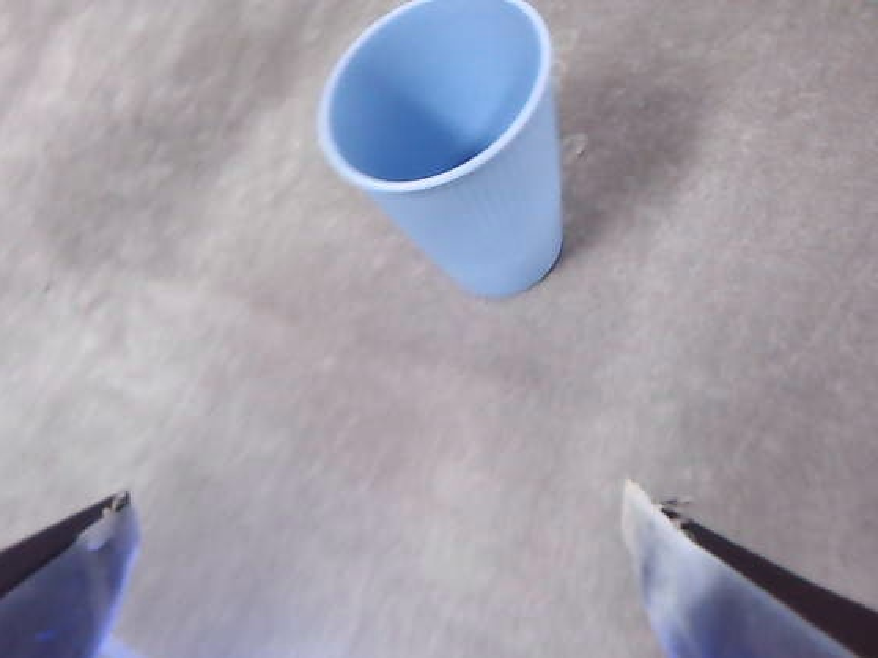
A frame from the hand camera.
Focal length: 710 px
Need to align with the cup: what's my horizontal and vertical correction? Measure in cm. Adjust 2.2 centimeters right and 7.1 centimeters up.
